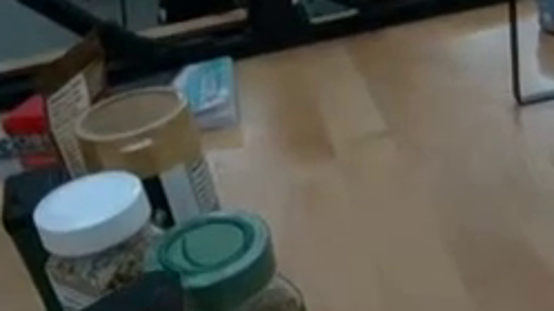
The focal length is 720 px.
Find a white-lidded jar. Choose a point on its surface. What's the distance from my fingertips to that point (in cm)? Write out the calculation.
Where the fingertips would meet: at (386, 300), depth ~ 10.9 cm
White-lidded jar: at (99, 236), depth ~ 28.2 cm
Ahead = object depth - fingertip depth = 28.2 - 10.9 = 17.3 cm
Right of the fingertips ~ -9.6 cm
Down from the fingertips ~ 0.5 cm
Distance = sqrt(ahead**2 + right**2 + down**2) = sqrt(17.3**2 + (-9.6)**2 + 0.5**2) = 19.8 cm
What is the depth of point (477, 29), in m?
0.696
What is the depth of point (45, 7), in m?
0.695
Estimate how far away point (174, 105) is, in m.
0.358
